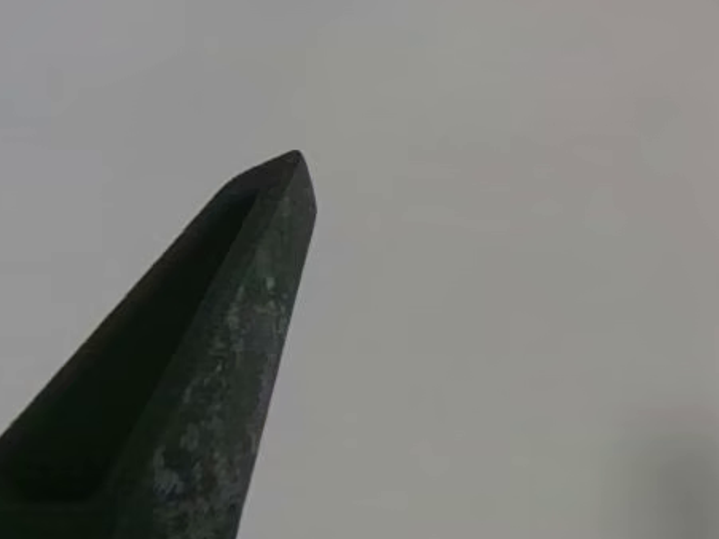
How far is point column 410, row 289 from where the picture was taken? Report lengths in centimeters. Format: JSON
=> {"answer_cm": 23}
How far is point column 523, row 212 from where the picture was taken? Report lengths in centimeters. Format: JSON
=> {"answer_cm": 24}
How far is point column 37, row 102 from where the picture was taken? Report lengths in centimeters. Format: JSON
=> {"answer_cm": 30}
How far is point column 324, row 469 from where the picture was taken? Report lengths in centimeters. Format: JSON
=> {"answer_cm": 21}
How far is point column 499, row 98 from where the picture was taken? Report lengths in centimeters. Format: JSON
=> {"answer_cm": 27}
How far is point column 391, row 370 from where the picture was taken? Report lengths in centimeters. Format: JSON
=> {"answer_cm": 22}
